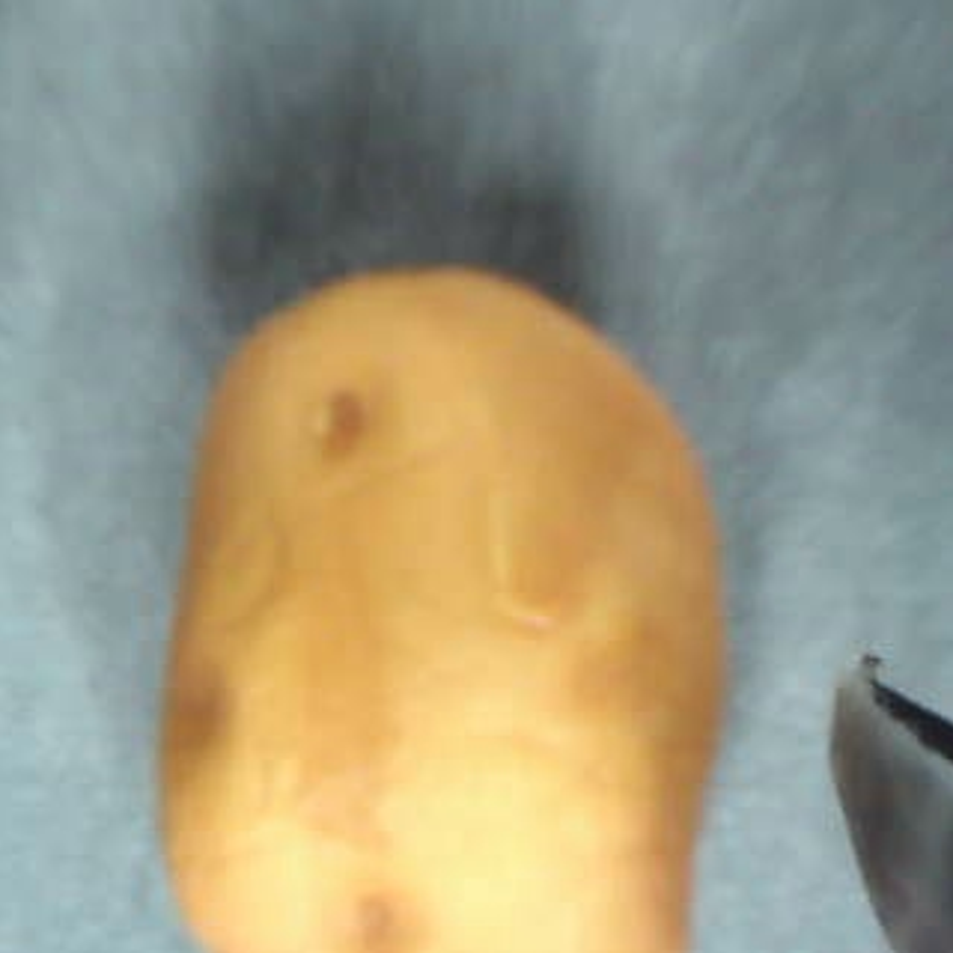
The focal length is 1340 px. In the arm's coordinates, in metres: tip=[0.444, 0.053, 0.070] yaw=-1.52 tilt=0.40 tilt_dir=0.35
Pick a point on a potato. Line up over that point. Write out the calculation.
Potato: pixel (445, 686)
Spot straight below the gripper: (391, 704)
Error right in the picture ≈ 0.006 m
Error up in the picture ≈ 0.003 m
Picture right, in the arm's axes = (cos(yaw), sin(yaw)) = (cos(-1.52), sin(-1.52)) = (0.051, -0.999)
Picture up, in the arm's axes = (-sin(yaw), cos(yaw)) = (0.999, 0.051)
Move = error right × picture right + error up × picture up = 0.006 × (0.051, -0.999) + 0.003 × (0.999, 0.051) = (0.003, -0.006) m
New position = tip + move = (0.444, 0.053) + (0.003, -0.006) = (0.447, 0.047) m
Length of the move = √(0.003² + (-0.006)²) = 0.007 m
Lined up before moving (within 0.02 m)? 0.007 < 0.02, so yes
